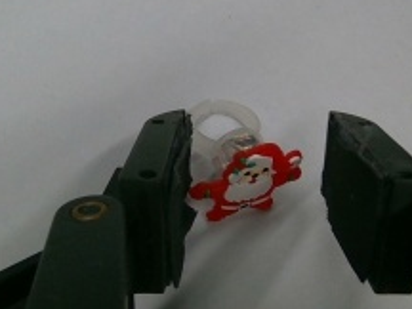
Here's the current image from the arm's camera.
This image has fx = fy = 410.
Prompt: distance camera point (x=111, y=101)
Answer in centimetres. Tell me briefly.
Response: Along the camera's viewing axis, point (x=111, y=101) is 10.8 centimetres out.

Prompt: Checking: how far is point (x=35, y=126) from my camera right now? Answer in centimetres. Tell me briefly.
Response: Measured from the camera, point (x=35, y=126) is 10.1 centimetres away.

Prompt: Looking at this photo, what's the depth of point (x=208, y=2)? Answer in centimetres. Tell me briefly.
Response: The estimated depth of point (x=208, y=2) from the camera is 12.9 centimetres.

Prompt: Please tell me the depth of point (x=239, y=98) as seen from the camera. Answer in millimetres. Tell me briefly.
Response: The estimated depth of point (x=239, y=98) from the camera is 116 millimetres.

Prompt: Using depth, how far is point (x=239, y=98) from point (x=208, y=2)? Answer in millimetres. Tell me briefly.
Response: The vector from point (x=239, y=98) to point (x=208, y=2) has a length of 35 millimetres.

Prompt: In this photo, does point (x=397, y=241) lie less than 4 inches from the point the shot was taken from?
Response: Yes.

